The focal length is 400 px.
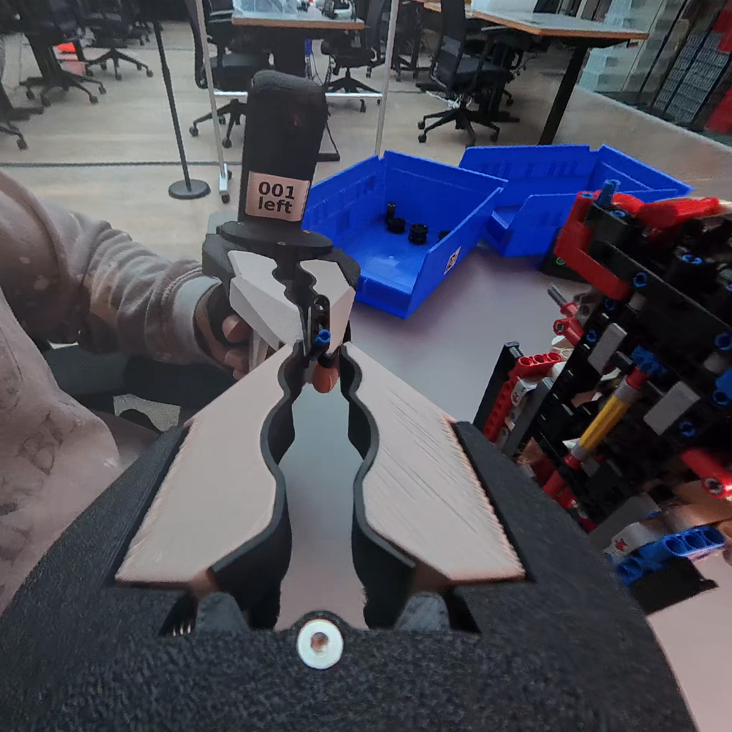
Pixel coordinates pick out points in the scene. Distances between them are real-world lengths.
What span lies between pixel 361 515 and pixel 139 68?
20.168ft

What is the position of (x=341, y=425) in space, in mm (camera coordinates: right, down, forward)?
(-28, 63, 401)

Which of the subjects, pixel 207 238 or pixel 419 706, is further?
pixel 207 238

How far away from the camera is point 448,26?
311.5cm

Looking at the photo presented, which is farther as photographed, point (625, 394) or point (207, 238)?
point (207, 238)

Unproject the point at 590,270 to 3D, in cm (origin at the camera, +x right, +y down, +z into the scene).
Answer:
(8.4, -3.5, 16.6)

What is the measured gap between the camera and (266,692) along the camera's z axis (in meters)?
0.044

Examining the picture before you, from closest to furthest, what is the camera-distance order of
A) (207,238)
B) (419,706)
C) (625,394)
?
(419,706), (625,394), (207,238)

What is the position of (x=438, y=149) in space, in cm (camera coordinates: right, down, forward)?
(53.7, -168.3, 335.4)

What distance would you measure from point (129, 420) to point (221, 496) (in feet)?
1.416

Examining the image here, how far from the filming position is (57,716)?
0.130ft

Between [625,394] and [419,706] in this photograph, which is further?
[625,394]

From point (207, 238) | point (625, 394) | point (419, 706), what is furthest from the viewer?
point (207, 238)

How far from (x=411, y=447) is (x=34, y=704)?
72 millimetres

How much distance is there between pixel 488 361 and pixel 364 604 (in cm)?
31.0

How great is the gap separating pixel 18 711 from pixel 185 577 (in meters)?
0.023

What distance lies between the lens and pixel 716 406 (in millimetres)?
134

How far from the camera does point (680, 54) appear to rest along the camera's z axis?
4.472 meters

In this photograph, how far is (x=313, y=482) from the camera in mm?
350

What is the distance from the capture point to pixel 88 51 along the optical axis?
4.417 meters

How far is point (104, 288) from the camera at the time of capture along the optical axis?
364 millimetres

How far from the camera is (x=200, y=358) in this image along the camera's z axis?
0.352 m

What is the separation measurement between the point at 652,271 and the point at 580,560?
0.116 metres
